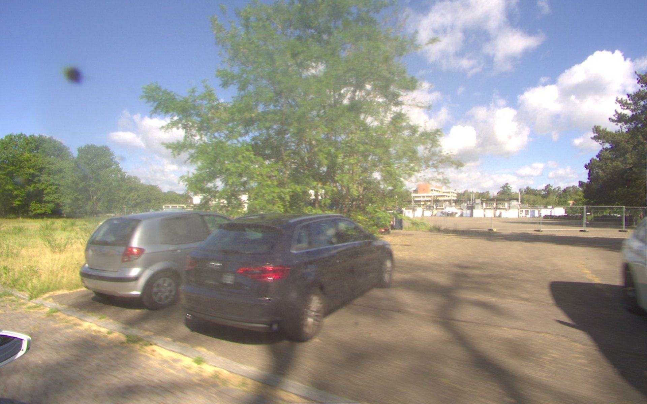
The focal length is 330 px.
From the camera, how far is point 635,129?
119 ft

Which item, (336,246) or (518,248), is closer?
(336,246)

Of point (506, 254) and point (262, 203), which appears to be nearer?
point (262, 203)

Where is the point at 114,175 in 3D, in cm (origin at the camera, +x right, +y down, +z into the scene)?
(-3297, -495, 5206)

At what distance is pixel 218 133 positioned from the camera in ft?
33.9

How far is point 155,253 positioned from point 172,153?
150 inches

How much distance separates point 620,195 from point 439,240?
32.4 metres

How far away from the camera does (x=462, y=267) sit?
8013 millimetres

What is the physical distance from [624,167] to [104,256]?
43949mm

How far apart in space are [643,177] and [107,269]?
1735 inches

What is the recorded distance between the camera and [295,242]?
12.9 feet

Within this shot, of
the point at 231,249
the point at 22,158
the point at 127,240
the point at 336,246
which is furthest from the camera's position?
the point at 22,158

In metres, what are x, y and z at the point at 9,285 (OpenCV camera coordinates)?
(-6.32, 1.50, 6.66)

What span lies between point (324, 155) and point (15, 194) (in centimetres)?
7079

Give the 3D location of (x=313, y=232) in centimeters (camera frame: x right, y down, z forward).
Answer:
(-14, 32, 449)

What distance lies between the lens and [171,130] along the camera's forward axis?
31.7 ft

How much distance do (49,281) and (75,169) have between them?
175 feet

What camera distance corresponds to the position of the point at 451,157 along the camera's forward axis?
14556 millimetres

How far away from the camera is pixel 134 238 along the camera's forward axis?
4.99 meters

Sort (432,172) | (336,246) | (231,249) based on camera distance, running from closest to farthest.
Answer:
(231,249) < (336,246) < (432,172)

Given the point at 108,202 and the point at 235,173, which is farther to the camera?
the point at 108,202

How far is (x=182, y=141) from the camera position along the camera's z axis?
8512mm

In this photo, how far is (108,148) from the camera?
53.2m
